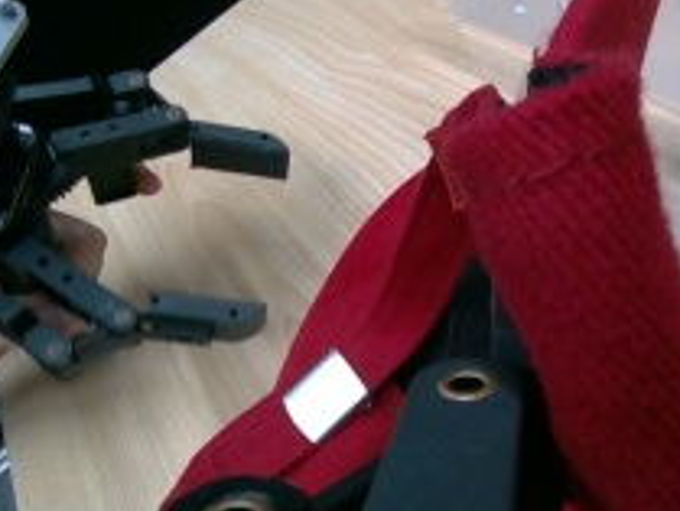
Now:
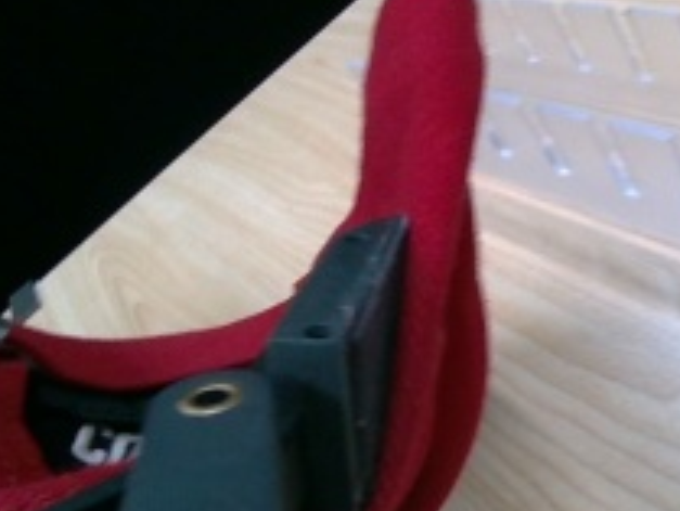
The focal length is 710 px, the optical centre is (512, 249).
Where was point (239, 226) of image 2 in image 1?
[278, 91]
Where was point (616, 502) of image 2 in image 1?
hidden
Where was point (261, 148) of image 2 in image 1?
[305, 12]
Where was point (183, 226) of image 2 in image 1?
[220, 88]
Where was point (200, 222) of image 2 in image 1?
[237, 85]
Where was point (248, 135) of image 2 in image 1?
out of view
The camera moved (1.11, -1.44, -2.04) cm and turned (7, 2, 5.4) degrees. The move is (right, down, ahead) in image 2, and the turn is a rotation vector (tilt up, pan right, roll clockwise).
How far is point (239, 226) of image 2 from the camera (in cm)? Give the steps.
Same point in image 1: (278, 91)
Lens distortion: small
Corrected for the turn = (278, 91) rotated by (-7, -2, -5.4) degrees = (245, 202)
Disparity in y = 202 - 226 = -24 px
Pixels from centre = 202 - 249 = -47 px
Depth = (focal length * move down - pixels from centre * move ahead) / disparity = (710 * (-1.44) - (-47) * (-2.04)) / (-24) = (-1022.4 - 95.88) / (-24) = -1118.28 / (-24) = 46.6 cm
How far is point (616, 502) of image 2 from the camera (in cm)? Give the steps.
Same point in image 1: hidden, so can't triangulate
Depth ≈ 24.0 cm
